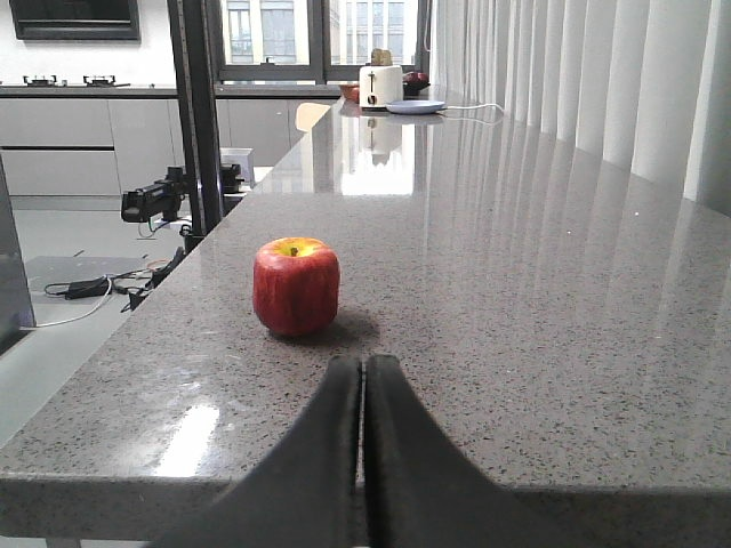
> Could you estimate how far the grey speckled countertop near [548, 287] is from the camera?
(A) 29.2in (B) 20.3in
(B) 20.3in
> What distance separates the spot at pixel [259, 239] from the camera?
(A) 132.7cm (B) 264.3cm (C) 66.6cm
(C) 66.6cm
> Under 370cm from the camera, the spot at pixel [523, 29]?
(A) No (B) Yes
(B) Yes
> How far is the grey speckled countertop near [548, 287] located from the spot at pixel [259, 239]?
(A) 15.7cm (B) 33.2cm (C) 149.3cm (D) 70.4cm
(B) 33.2cm
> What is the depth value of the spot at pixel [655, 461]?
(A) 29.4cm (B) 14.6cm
(A) 29.4cm
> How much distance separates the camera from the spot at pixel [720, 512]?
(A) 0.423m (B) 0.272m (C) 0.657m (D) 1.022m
(B) 0.272m
